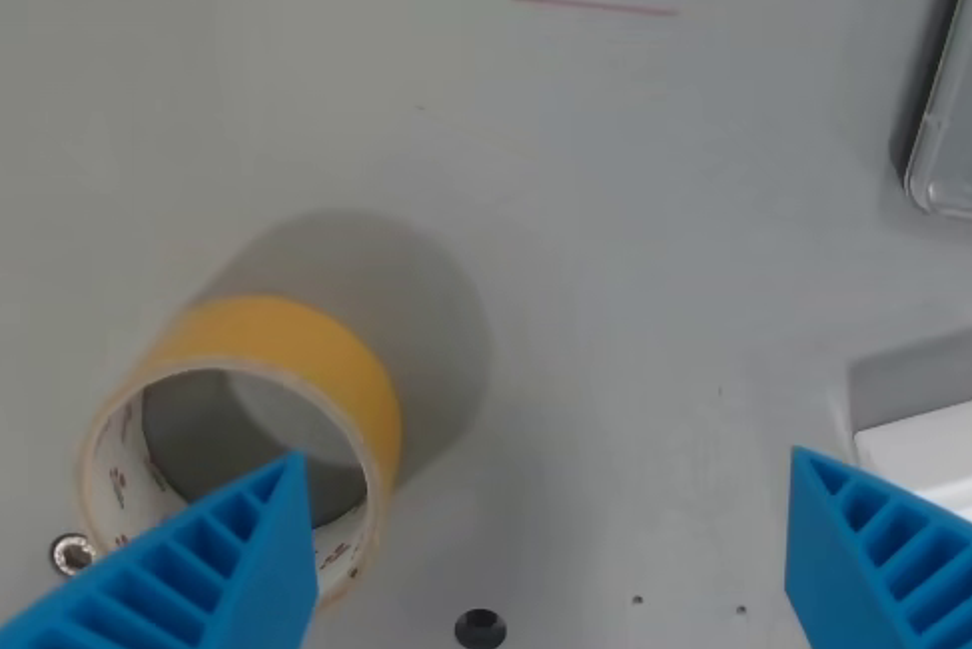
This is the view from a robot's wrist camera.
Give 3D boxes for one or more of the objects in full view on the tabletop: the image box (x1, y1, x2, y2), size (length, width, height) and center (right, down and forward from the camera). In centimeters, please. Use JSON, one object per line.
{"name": "yellow tape roll", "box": [78, 298, 401, 605], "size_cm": [8.3, 7.3, 5.1], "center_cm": [-6.8, 3.3, 35.8]}

